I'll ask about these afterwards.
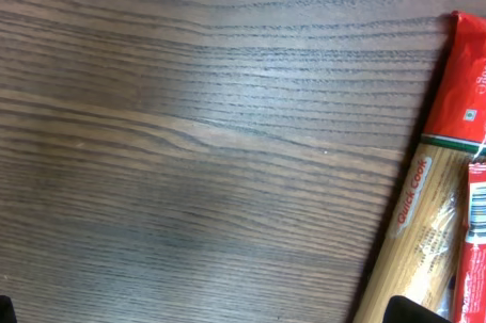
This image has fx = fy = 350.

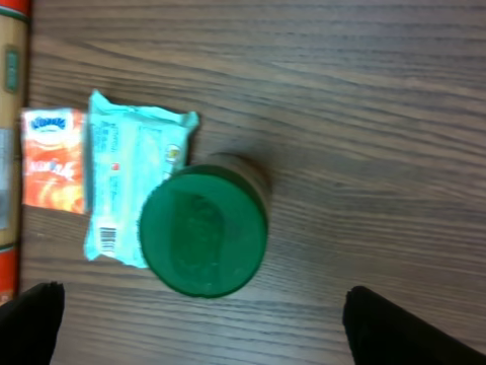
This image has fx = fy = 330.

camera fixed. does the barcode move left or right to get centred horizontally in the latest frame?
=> right
